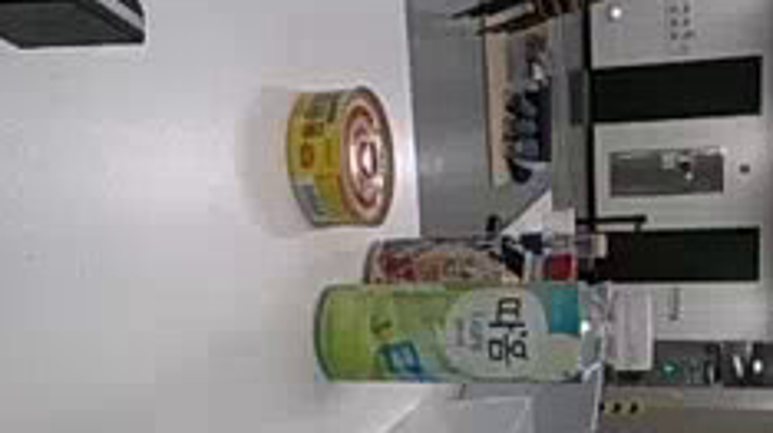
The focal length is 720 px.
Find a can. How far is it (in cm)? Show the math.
Pixel: (338, 130)
Endpoints: (341, 90), (341, 223)
Size in the image = 223 − 90 = 133 px
Actual size ≈ 7.1 cm
Depth = focal length × actual size ÷ size in the image = 720 × 7.1 ÷ 133 = 38.4 cm
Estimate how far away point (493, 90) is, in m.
4.85
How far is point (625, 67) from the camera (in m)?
9.74
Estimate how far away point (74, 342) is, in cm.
23.0
